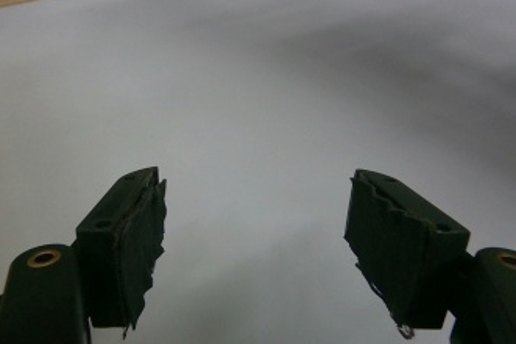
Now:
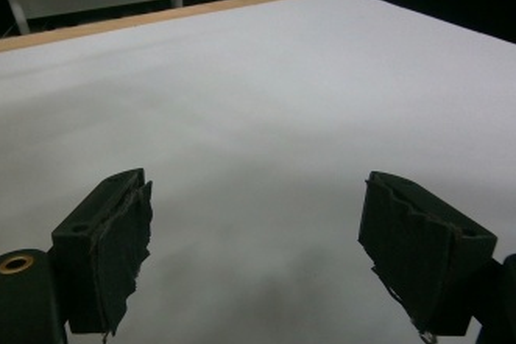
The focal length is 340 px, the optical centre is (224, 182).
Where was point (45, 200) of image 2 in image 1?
[56, 170]
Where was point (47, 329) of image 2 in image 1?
on the gripper
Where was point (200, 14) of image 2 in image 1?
out of view
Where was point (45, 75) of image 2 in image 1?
[54, 32]
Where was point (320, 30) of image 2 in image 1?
out of view
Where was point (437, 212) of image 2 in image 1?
on the gripper
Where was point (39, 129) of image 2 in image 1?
[48, 92]
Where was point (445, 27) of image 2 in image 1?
out of view
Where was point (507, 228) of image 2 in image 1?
out of view
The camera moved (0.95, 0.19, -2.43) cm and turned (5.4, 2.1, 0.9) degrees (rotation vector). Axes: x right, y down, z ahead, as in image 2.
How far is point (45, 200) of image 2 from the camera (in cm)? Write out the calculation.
In image 1: (56, 170)
Lens distortion: small
Without the rotation = (56, 170) rotated by (-5.4, -2.1, -0.9) degrees = (40, 205)
Shift in x = 40 − 45 = -5 px, too small to triangulate
Estimated depth ≈ 22.3 cm
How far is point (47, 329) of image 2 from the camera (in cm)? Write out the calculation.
In image 1: it moves with the camera, so can't triangulate
Estimated depth ≈ 5.2 cm
